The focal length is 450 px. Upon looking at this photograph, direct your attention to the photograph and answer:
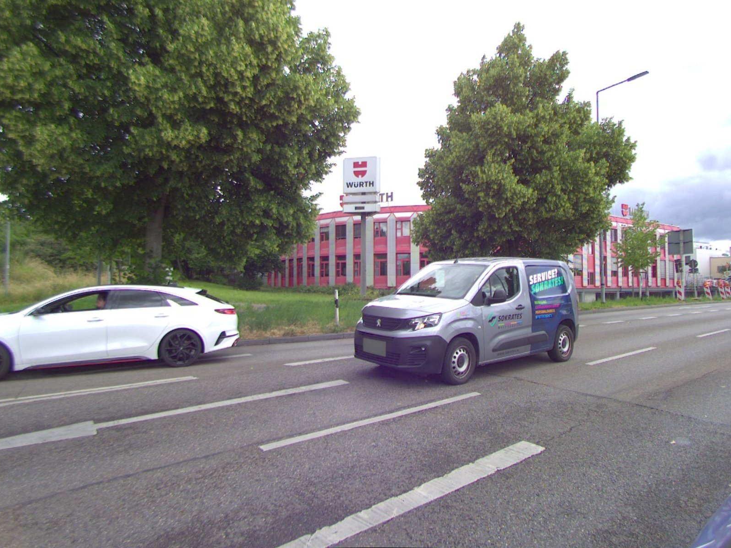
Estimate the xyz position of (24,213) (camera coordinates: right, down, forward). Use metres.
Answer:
(-8.10, -1.40, 11.11)

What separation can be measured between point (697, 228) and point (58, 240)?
37.8 meters

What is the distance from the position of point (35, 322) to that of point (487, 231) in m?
14.5

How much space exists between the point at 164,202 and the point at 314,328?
5.12 meters

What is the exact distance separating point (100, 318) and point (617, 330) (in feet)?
39.5

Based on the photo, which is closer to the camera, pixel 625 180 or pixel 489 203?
pixel 489 203

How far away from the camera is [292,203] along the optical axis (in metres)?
12.6

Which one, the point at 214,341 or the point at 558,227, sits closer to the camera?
the point at 214,341

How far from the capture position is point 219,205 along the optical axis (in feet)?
38.1

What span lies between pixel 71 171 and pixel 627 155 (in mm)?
18906

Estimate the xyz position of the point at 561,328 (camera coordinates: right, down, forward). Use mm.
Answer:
(3491, 926, 7945)

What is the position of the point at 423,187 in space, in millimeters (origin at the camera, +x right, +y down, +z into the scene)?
(2950, -4241, 22886)

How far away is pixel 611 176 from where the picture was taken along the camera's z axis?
1898 centimetres

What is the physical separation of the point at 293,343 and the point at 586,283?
126 feet

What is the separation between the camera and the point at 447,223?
1877cm

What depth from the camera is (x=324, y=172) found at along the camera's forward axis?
491 inches

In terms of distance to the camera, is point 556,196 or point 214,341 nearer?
point 214,341

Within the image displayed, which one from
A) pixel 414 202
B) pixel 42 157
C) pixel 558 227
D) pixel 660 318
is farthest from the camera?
pixel 414 202

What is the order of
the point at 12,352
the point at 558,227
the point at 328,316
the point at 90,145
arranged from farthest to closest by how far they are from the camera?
the point at 558,227 > the point at 328,316 > the point at 90,145 > the point at 12,352

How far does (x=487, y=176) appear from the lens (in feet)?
52.7

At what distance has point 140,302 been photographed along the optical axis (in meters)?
7.82

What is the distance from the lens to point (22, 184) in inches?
419

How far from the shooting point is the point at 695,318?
623 inches
